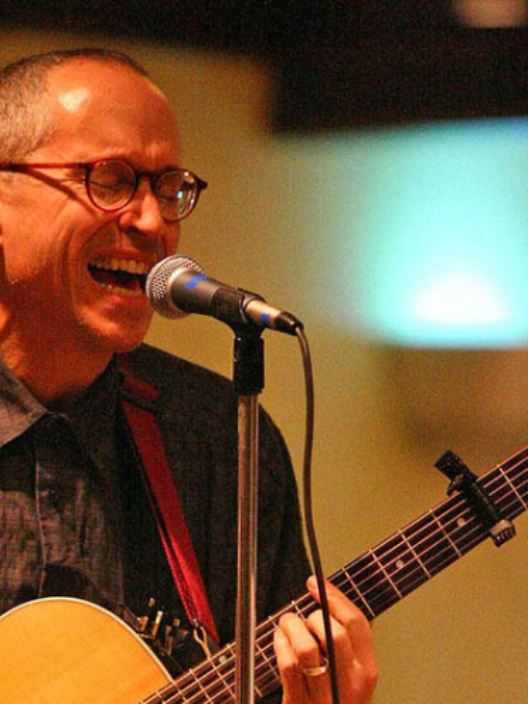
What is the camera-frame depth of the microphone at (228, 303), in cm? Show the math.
Edge pixels: (144, 290), (299, 321)
Actual span parallel to the image plane ~ 12.1 cm
Span in pixels = sqrt((299 - 144)**2 + (321 - 290)**2) = 158 px
Focal length ~ 6370 px
Distance = focal length * actual span / span in pixels = 6370 * 12.1 / 158 = 487.8 cm
